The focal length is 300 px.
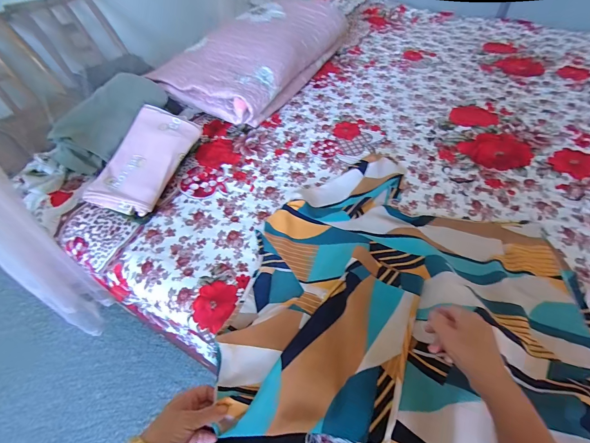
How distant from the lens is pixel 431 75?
1.067 m

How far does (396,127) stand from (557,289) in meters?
0.537

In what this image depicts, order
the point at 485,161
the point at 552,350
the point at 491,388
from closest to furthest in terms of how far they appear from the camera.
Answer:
1. the point at 491,388
2. the point at 552,350
3. the point at 485,161

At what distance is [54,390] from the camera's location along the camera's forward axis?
2.931 feet

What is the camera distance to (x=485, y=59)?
1.155 metres

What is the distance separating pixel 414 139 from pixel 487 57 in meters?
0.675

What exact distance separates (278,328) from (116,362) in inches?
29.37

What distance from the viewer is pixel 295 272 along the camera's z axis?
54.4cm

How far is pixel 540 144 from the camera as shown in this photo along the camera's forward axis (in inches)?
30.62

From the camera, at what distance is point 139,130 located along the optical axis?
2.399ft

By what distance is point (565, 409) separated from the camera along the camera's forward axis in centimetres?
37.8

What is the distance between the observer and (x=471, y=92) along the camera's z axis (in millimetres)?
979

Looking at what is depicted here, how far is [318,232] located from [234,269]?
0.178 m

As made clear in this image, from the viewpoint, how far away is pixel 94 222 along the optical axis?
647 millimetres

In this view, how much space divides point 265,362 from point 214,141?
23.46 inches

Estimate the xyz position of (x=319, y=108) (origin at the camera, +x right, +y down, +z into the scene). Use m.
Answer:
(0.076, -0.349, 0.938)

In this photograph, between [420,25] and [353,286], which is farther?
[420,25]

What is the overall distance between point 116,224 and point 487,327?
67.6cm

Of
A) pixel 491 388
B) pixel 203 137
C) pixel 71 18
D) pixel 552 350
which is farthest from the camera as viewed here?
pixel 71 18

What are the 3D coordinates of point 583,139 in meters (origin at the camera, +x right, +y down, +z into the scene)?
(0.756, -0.214, 0.785)

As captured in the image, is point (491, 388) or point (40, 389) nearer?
point (491, 388)

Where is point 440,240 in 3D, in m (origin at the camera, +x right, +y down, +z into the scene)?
(0.276, 0.036, 0.571)

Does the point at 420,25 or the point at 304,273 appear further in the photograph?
the point at 420,25
